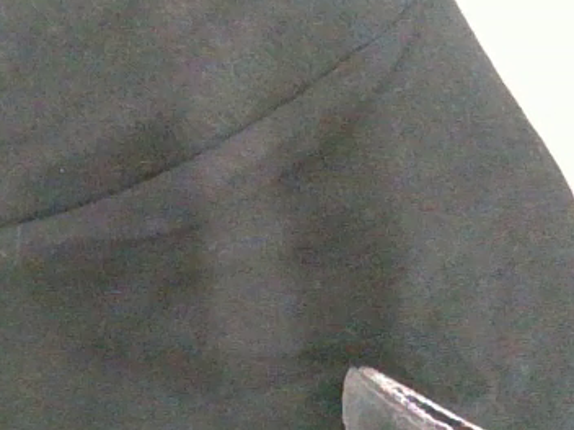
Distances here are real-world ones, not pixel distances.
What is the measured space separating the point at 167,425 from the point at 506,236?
0.082 m

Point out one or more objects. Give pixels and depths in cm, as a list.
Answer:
- cloth (30, 85): 15.1 cm

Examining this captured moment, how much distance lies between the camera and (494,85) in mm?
155

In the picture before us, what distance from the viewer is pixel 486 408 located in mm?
154

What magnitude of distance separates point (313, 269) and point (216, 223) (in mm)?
23

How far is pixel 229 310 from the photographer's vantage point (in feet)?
0.504

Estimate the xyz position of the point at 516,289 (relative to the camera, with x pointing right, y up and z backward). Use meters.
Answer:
(0.046, -0.016, -0.154)

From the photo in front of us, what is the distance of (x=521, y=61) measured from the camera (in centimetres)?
15.6

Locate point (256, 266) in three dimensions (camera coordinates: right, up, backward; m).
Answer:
(-0.007, -0.011, -0.153)

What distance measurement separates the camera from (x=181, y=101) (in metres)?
0.152

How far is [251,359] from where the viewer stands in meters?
0.154

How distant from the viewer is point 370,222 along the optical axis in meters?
0.153

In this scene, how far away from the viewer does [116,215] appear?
15.2cm

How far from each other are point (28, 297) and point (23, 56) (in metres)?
0.054

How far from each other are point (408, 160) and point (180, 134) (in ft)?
0.156
